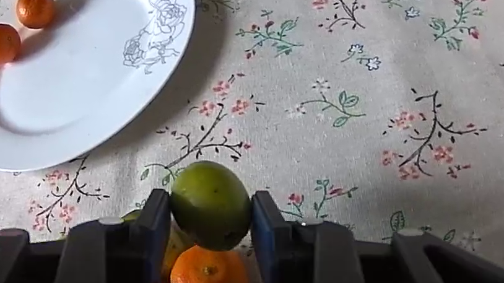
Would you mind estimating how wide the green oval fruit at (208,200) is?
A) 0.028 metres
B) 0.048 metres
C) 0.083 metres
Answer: A) 0.028 metres
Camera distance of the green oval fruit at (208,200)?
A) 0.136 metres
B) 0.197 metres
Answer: A) 0.136 metres
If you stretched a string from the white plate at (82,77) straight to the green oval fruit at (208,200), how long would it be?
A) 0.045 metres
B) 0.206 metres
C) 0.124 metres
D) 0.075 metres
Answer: B) 0.206 metres
